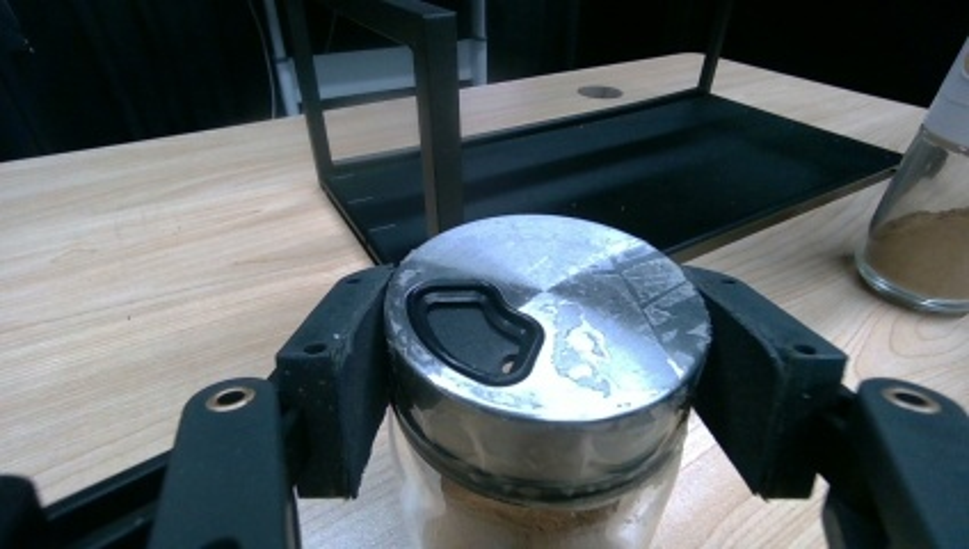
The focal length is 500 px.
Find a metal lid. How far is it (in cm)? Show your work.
Location: (547, 316)
Endpoints: (396, 359), (702, 359)
Size in pixels = 702 - 396 = 306 px
Physical size: about 4.2 cm
Distance from the camera = focal length * physical size / size in pixels = 500 * 4.2 / 306 = 6.9 cm
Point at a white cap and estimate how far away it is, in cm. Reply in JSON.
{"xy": [942, 129], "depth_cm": 21.2}
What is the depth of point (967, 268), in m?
0.222
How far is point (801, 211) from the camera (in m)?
0.322
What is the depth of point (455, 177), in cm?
16.3
